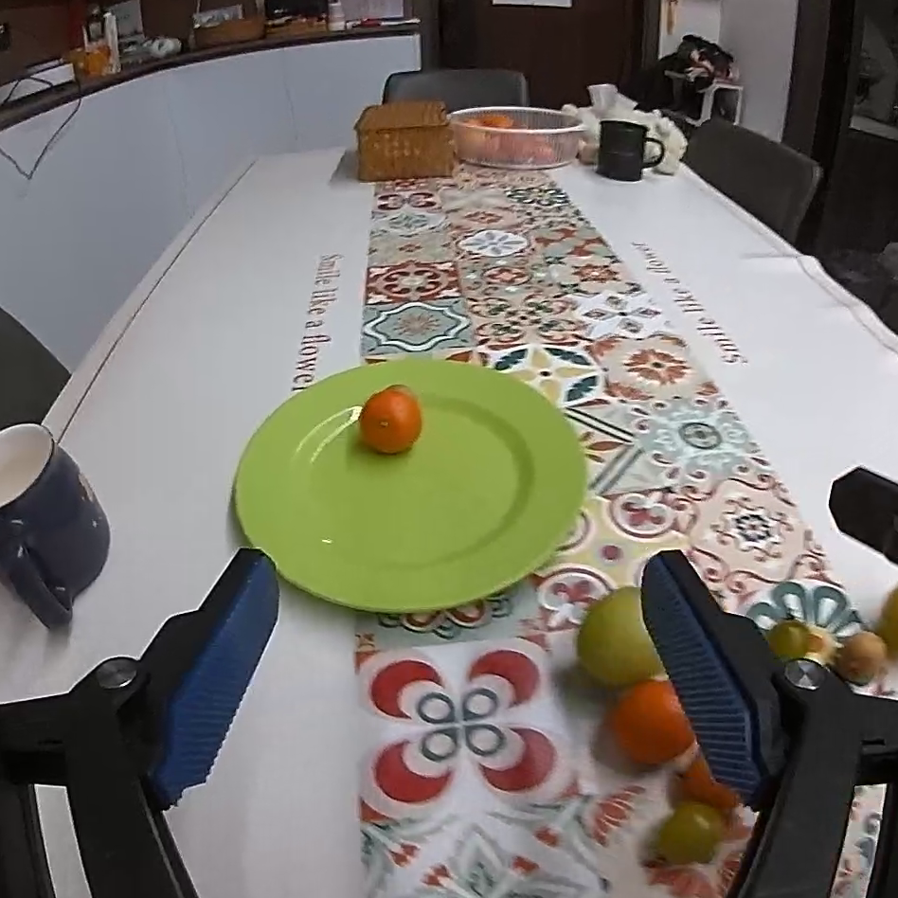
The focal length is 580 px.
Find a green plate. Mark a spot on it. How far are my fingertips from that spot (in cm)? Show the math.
Where the fingertips would meet: at (458, 557), depth ≈ 13.1 cm
Green plate: at (431, 529), depth ≈ 33.4 cm
Ahead = object depth - fingertip depth = 33.4 - 13.1 = 20.3 cm
Right of the fingertips ≈ -1.6 cm
Down from the fingertips ≈ 3.7 cm
Straight-line distance = √(ahead² + right² + down²) = √(20.3² + (-1.6)² + 3.7²) = 20.7 cm
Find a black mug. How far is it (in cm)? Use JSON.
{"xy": [37, 520], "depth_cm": 25.2}
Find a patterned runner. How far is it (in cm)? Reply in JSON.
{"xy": [505, 823], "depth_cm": 20.4}
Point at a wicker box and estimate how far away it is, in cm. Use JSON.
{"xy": [400, 139], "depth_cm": 86.3}
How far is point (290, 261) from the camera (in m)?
0.66
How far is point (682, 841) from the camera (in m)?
0.17
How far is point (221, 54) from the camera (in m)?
1.57
